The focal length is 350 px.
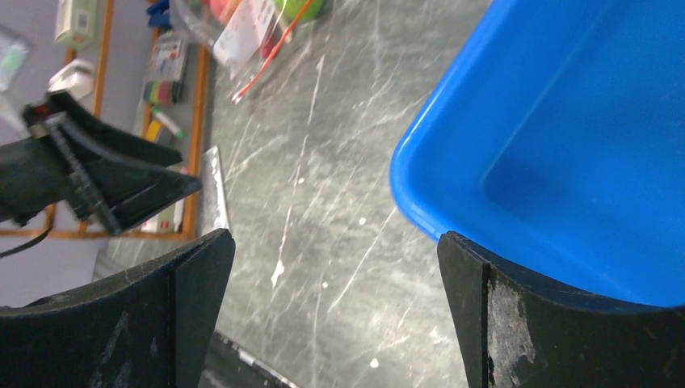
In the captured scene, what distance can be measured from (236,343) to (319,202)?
25.1 centimetres

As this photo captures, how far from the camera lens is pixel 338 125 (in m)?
0.457

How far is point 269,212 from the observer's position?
506mm

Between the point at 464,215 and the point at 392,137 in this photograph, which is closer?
the point at 464,215

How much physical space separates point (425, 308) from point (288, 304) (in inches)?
7.50

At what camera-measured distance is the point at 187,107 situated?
640 millimetres

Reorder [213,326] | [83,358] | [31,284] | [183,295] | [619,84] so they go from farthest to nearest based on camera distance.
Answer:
[31,284] > [619,84] > [213,326] > [183,295] > [83,358]

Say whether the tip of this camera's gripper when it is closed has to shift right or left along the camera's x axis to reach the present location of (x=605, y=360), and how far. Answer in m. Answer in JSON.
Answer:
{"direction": "right", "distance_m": 0.047}

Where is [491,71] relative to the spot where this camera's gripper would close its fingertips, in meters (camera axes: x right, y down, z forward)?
(0.112, -0.108, 0.110)

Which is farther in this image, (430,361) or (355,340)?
(355,340)

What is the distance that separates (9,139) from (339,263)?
2.086 ft

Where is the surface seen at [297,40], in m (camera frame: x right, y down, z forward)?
(-0.076, -0.223, 0.515)

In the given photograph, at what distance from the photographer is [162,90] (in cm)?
65.8

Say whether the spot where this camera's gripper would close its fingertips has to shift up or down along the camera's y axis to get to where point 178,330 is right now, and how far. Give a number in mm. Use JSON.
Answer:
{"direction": "down", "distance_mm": 21}

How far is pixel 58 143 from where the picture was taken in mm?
253

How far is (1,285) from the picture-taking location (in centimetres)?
65.5

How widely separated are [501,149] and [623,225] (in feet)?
0.383

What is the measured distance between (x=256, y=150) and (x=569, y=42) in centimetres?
41.3

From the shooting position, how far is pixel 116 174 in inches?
11.14

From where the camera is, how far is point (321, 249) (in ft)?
1.472

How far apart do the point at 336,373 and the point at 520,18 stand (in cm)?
40.0

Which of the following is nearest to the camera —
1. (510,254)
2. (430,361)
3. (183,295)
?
(183,295)

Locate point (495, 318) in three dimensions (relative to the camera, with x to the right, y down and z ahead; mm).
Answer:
(38, 33, 91)

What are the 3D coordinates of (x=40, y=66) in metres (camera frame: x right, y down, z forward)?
(-0.561, -0.229, 0.632)

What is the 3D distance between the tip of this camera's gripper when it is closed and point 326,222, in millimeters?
300

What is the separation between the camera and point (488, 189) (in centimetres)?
34.0

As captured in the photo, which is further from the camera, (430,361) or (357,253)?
(357,253)
